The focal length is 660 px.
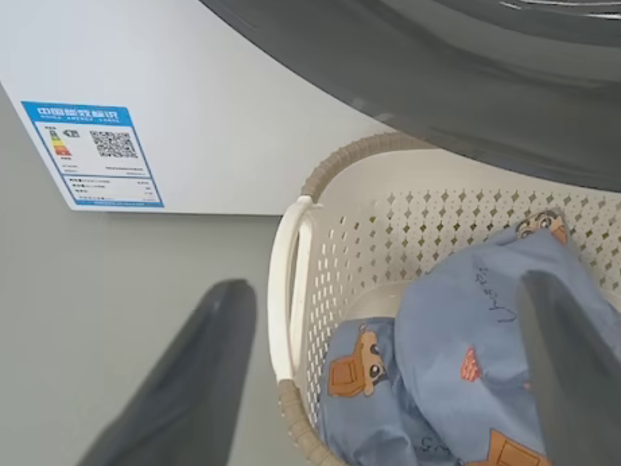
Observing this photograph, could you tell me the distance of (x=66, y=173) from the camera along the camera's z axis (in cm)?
48.1

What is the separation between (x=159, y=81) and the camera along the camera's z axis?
40.2cm

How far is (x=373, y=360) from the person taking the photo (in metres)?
0.39

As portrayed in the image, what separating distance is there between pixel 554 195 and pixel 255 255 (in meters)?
0.22

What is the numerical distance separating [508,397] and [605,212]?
0.514 ft

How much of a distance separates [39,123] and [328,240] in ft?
0.64

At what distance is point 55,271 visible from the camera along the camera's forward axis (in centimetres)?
51.0

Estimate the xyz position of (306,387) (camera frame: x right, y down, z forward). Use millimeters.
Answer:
(-1, 78, 349)

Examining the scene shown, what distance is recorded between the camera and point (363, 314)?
47.6 cm

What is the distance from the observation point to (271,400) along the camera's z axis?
45.1 centimetres

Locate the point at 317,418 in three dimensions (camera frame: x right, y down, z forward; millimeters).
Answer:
(4, 97, 364)

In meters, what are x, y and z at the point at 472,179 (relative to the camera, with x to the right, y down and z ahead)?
(0.104, -0.033, 0.423)

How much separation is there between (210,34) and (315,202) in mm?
109

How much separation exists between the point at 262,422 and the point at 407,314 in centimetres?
11.9

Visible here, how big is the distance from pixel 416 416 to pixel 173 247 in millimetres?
231

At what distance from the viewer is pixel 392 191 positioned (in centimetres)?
42.8

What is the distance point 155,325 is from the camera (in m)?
0.48

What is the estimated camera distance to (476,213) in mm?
446
